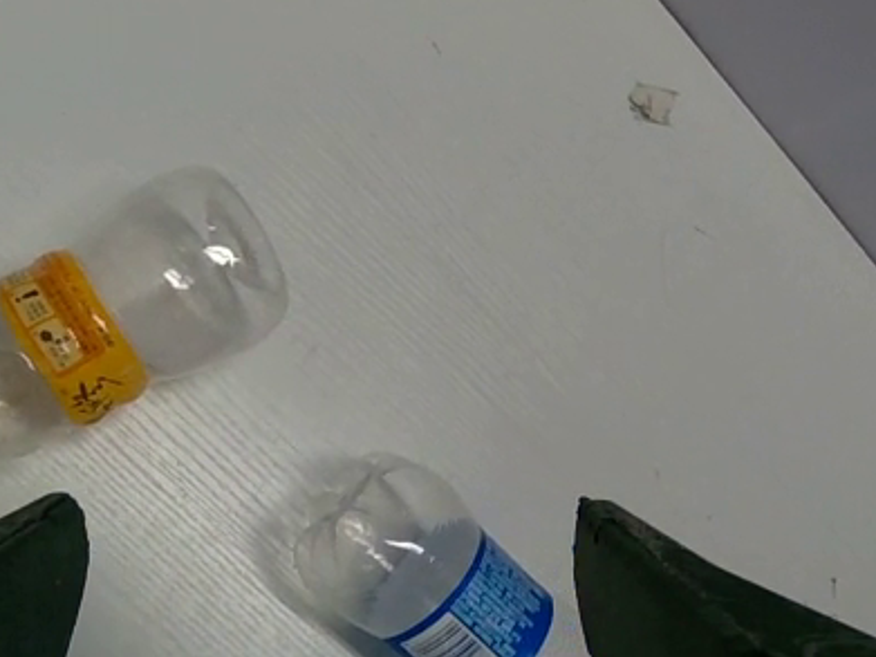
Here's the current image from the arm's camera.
A guess about which side of the yellow-labelled bottle near (x=173, y=288) the blue-capped bottle near (x=397, y=557) is on turned out incorrect. Which side was guessed, right or left? left
Suppose the blue-capped bottle near (x=397, y=557) gets towed away from the yellow-labelled bottle near (x=173, y=288). Which side of the blue-capped bottle near (x=397, y=557) is at the back, right or left? left
